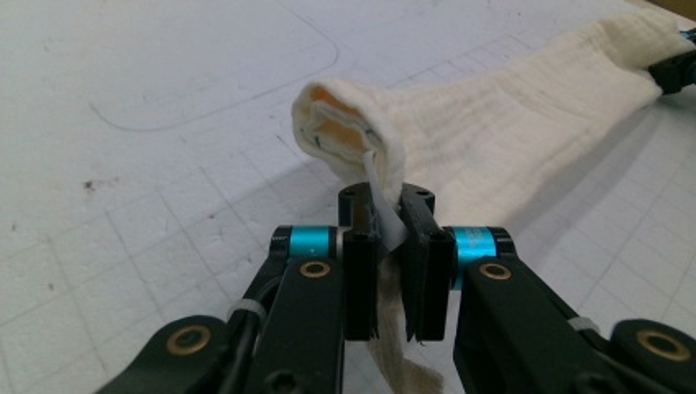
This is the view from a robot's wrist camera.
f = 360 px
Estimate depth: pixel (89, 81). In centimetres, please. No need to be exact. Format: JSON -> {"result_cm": 18}
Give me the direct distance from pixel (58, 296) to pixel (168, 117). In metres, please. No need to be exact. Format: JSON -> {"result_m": 0.09}
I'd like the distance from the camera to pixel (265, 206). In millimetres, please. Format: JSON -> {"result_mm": 150}
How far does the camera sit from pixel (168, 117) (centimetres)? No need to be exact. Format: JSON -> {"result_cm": 18}
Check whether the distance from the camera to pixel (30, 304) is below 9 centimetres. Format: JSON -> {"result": false}
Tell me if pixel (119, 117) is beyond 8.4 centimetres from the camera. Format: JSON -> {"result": true}
